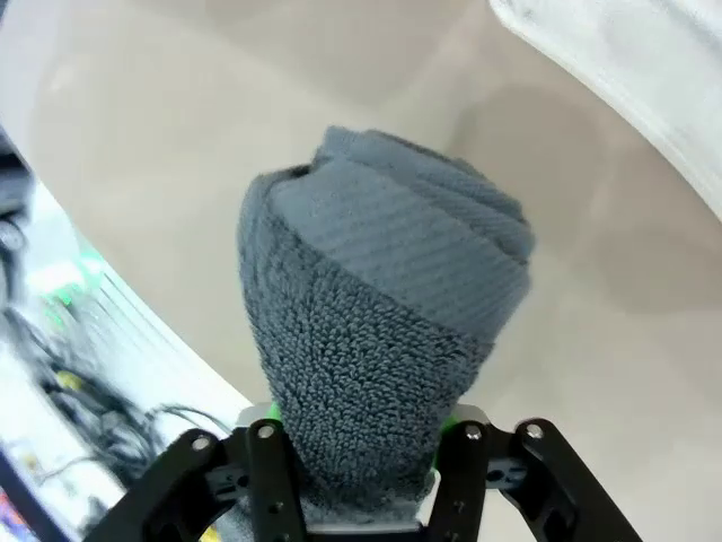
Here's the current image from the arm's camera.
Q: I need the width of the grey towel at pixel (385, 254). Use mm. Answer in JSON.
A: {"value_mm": 62}
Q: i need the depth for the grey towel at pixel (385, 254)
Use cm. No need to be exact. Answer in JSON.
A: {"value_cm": 8}
